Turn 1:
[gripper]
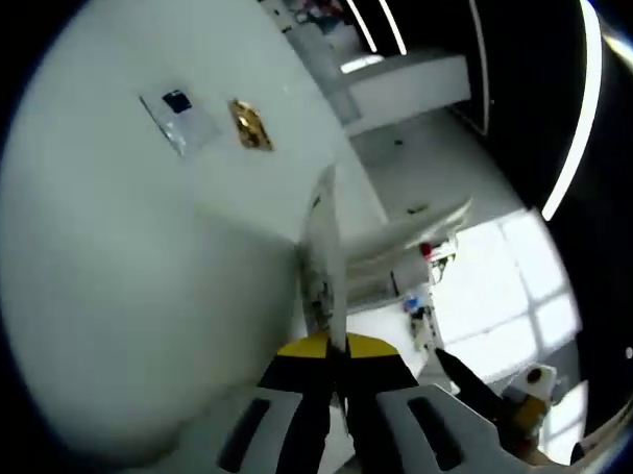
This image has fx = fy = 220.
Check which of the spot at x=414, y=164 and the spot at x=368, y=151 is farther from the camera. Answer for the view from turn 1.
spot at x=368, y=151

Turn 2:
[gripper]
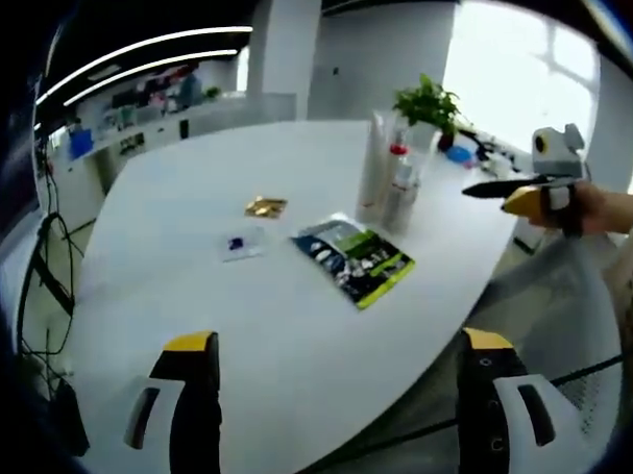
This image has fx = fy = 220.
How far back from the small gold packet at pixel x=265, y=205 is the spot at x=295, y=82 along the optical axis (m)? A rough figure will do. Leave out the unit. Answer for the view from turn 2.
1.9

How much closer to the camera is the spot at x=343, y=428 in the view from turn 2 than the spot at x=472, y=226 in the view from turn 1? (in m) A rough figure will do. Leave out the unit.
2.0

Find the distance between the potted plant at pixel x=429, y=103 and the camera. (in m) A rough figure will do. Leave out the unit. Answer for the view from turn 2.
0.8

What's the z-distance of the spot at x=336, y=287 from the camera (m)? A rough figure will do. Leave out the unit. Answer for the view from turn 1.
0.1

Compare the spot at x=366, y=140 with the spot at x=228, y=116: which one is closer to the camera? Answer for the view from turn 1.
spot at x=228, y=116

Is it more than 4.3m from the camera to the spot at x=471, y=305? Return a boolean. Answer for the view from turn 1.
False

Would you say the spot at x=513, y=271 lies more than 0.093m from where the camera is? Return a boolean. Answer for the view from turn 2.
True

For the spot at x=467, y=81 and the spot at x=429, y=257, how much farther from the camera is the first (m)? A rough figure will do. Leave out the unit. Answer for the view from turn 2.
1.2

